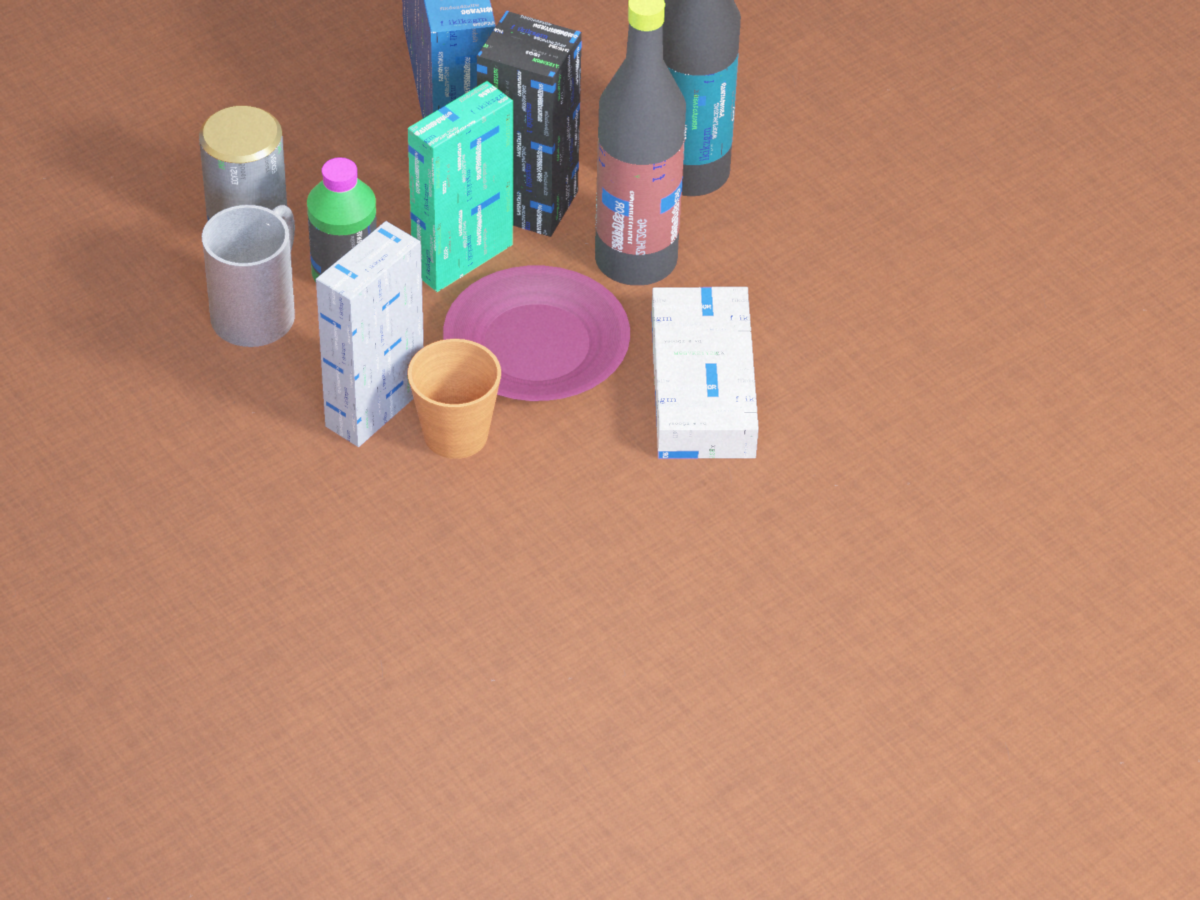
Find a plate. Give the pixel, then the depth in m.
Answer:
(543,330), 2.883 m

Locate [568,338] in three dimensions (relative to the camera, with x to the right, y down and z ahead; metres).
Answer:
(-0.028, -0.099, 2.877)

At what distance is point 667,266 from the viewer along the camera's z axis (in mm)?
2926

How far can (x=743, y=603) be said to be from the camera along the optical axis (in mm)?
2686

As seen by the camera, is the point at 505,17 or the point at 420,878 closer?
the point at 420,878

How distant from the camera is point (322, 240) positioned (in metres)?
2.869

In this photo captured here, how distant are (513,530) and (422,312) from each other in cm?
26.8

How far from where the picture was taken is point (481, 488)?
2763 mm

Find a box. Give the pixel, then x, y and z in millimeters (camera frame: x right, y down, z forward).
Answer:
(370,332), at (-192, -98, 2708)

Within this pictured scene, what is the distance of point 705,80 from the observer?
9.512 ft

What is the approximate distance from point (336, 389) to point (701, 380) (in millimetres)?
316

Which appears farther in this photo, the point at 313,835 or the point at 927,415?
the point at 927,415

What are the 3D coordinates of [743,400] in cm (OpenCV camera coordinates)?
(12.4, -4.3, 278.5)

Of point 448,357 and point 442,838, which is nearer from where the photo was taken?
point 442,838

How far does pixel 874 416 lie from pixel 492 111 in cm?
42.7

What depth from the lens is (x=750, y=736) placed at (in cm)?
259.5

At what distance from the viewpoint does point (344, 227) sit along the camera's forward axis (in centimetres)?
285.1

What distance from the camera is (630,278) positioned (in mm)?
2922

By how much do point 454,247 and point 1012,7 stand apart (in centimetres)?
66.7
